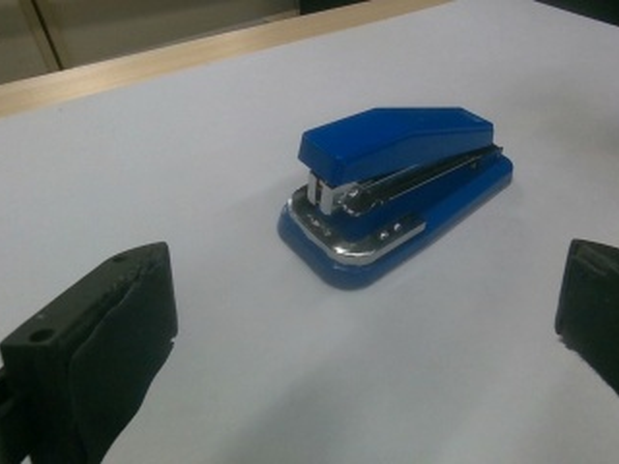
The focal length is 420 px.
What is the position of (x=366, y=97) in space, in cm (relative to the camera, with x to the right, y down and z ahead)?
(4.1, -9.7, 30.2)

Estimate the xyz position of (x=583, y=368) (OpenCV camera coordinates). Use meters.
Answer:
(0.105, 0.052, 0.157)

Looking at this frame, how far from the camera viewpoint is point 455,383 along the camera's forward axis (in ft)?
0.498

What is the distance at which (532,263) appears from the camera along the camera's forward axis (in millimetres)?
194

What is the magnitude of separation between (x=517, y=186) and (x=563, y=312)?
0.166 metres

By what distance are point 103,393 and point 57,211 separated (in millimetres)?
174

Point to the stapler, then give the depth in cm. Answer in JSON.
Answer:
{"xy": [393, 190], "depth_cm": 19.1}

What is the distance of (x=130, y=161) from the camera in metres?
0.241

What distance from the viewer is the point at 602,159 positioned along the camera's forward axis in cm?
25.6

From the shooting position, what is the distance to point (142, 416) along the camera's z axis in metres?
0.142

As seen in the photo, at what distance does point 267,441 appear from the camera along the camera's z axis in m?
0.137

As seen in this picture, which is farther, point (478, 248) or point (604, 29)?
point (604, 29)

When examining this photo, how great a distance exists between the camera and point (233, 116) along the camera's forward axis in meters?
0.277

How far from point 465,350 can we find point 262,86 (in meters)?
0.233

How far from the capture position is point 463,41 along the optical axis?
1.256 ft

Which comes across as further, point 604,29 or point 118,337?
point 604,29

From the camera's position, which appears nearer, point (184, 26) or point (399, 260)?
point (399, 260)
